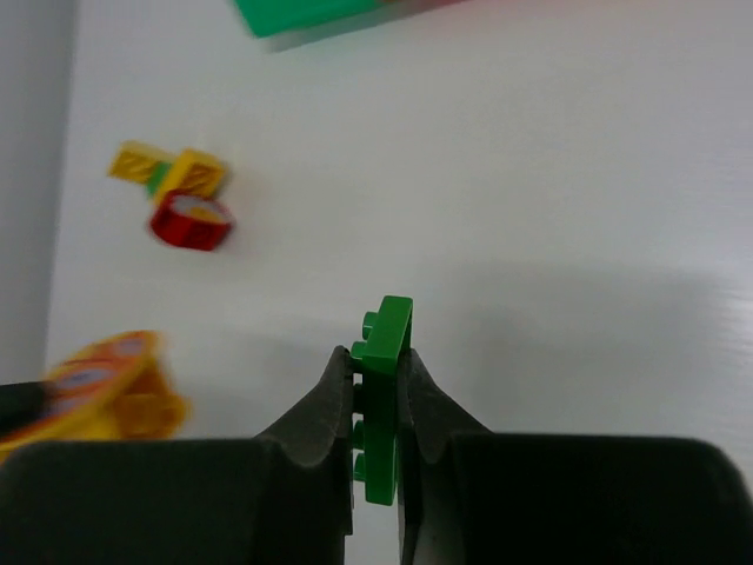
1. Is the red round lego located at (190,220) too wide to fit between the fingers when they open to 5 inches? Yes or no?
No
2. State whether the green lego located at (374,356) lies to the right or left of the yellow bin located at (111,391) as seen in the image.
right
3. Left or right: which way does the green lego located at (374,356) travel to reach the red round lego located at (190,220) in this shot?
left
